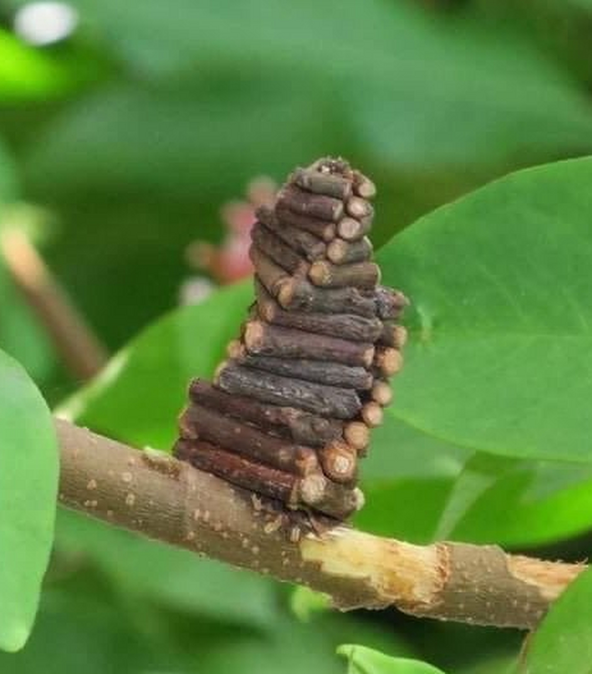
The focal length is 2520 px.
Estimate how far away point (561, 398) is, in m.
0.162
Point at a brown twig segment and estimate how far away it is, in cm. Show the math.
Location: (291, 542)
Opposite edges: (60, 465), (545, 606)
Apparent span = √((545 − 60)² + (606 − 465)²) = 505 px
True span ≈ 3.2 cm
Depth = focal length × true span ÷ apparent span = 2520 × 3.2 ÷ 505 = 16.0 cm
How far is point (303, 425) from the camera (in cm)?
15.5
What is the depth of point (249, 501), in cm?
15.7
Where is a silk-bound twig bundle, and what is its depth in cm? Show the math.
Location: (304, 352)
Opposite edges: (272, 497), (342, 160)
Apparent span = √((342 − 272)² + (497 − 160)²) = 344 px
True span ≈ 2.1 cm
Depth = focal length × true span ÷ apparent span = 2520 × 2.1 ÷ 344 = 15.4 cm
